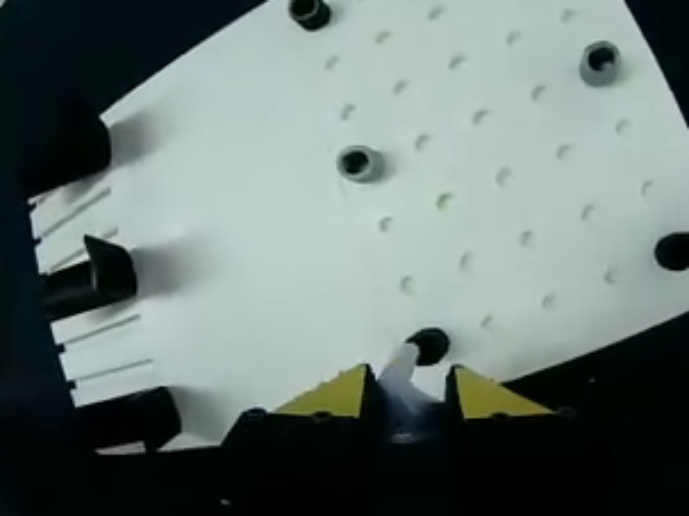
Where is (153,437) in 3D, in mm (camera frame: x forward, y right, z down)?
(172, -77, 73)

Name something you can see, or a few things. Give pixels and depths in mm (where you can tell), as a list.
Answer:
- white perforated board (451, 71): 141 mm
- small white earbud (399, 376)

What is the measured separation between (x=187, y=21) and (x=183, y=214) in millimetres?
91

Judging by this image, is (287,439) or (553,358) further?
(553,358)

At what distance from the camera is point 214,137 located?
17.8 cm

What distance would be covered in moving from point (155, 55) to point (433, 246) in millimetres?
160

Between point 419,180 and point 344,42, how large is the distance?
0.057 metres

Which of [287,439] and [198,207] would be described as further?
[198,207]

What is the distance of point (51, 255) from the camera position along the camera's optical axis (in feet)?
0.748

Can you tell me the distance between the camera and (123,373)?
20.8cm

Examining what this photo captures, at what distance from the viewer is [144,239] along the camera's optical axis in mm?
196

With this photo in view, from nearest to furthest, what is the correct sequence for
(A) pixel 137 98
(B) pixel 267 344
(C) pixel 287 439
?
1. (C) pixel 287 439
2. (B) pixel 267 344
3. (A) pixel 137 98

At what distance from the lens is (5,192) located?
0.874ft

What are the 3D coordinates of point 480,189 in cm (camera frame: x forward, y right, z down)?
(13.9, 4.1, -2.0)

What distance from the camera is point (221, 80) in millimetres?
176

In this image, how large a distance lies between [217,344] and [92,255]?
0.058m

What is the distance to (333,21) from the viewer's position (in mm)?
156

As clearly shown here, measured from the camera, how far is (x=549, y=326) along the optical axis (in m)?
0.134
